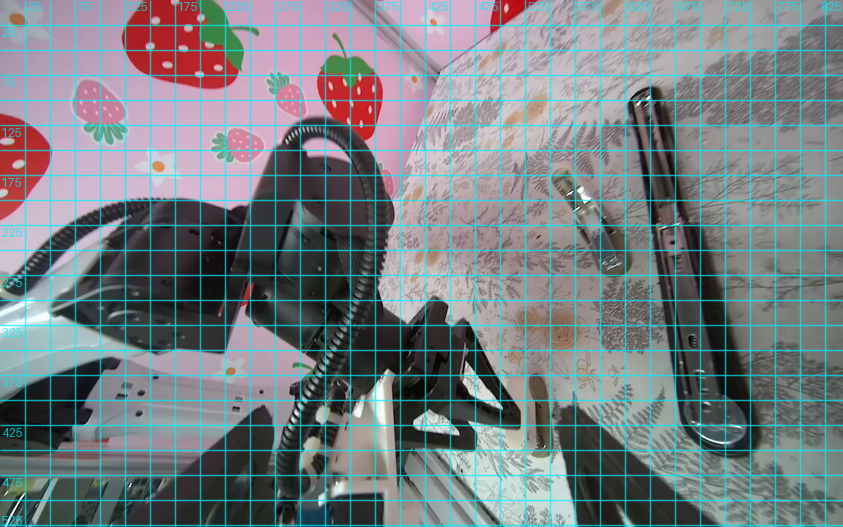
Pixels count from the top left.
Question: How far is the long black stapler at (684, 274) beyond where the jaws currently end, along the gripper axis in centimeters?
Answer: 12.2 centimeters

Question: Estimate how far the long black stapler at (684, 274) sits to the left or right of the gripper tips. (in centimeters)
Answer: right 19.7 centimeters

